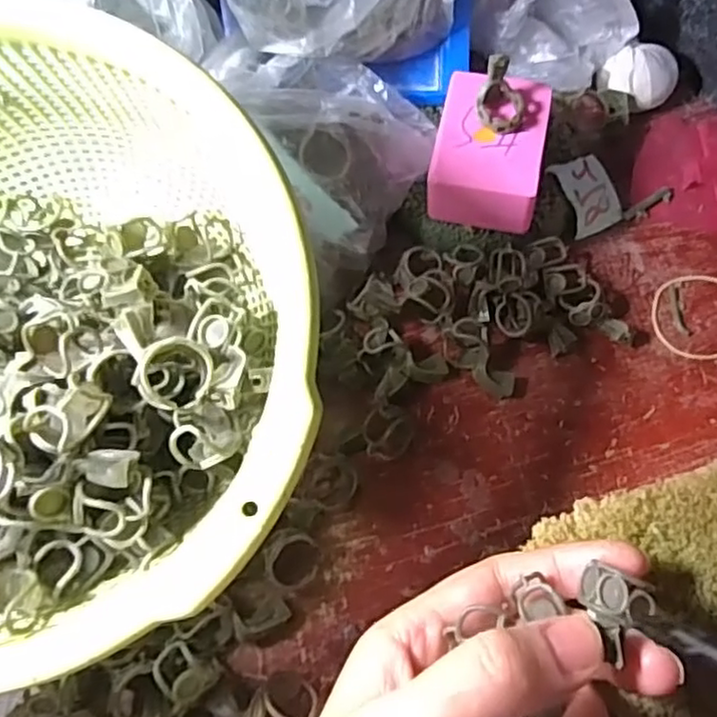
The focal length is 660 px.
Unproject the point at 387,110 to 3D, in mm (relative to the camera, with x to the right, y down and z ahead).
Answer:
(14, -118, 309)

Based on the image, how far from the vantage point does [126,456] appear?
0.21 metres

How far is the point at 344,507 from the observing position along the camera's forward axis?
27.9 cm

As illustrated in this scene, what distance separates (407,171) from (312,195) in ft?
0.15

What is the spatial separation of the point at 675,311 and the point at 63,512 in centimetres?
26.3

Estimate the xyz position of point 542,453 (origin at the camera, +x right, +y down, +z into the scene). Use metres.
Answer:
(0.080, 0.041, 0.279)

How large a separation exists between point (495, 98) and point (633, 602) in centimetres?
21.6

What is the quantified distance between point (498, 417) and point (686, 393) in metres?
0.09

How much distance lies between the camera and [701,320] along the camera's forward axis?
29.9 cm

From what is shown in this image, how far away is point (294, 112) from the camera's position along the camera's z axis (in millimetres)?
285

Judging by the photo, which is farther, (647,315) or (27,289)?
(647,315)

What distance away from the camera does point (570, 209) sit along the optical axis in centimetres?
31.6

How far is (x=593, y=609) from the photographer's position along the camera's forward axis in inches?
7.33

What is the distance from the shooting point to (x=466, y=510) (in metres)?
0.27

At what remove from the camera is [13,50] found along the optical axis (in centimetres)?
22.5

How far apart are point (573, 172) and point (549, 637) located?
231 millimetres

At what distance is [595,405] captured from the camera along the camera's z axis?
0.29 m

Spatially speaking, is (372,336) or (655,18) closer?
(372,336)

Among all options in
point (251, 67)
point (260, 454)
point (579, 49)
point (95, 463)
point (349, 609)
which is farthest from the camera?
point (579, 49)

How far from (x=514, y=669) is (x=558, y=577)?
0.06m

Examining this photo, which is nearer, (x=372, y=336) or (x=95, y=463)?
(x=95, y=463)

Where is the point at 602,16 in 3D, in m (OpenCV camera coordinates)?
(0.132, -0.186, 0.332)

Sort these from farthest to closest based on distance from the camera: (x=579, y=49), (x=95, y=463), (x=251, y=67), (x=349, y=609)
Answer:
(x=579, y=49)
(x=251, y=67)
(x=349, y=609)
(x=95, y=463)
